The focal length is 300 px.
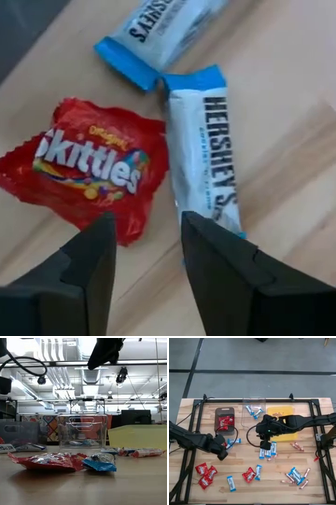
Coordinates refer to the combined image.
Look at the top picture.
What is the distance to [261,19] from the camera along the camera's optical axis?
6.19 inches

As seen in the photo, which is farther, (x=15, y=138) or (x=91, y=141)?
(x=15, y=138)

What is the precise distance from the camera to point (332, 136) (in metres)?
0.163

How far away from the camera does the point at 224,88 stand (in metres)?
0.146

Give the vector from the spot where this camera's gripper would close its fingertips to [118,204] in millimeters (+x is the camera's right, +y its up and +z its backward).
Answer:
(-16, 4, -25)

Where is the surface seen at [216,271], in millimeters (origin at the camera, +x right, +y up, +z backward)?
(12, -26, -78)

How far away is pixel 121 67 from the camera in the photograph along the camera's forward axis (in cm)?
13.9

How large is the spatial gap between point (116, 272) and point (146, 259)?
0.055ft

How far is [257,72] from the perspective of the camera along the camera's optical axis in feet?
0.518

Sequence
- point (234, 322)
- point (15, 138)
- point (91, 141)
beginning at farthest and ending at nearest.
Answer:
point (15, 138)
point (91, 141)
point (234, 322)

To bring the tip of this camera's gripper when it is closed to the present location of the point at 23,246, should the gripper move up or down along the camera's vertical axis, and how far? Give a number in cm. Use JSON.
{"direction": "down", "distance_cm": 2.1}

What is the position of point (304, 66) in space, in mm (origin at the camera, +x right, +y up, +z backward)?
(66, 50, -160)

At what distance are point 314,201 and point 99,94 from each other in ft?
0.397

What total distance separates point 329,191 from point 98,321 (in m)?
0.135

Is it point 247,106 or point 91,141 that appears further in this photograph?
point 247,106

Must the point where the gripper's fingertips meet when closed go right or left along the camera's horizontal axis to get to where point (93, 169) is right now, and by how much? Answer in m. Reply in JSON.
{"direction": "left", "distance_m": 0.025}

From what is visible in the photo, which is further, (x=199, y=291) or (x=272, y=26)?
(x=272, y=26)

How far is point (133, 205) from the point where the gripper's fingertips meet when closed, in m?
0.031

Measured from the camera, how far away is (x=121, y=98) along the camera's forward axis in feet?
0.495

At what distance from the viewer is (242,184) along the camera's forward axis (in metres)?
0.159

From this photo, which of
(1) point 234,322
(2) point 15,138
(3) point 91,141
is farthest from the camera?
(2) point 15,138

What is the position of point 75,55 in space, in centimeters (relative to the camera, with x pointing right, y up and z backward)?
(-4.7, 5.7, -14.8)

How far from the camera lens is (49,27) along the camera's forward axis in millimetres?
146

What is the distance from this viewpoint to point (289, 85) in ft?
0.524

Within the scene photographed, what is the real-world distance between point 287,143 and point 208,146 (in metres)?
0.045

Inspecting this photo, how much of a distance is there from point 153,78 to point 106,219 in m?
0.076

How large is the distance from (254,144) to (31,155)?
10.7cm
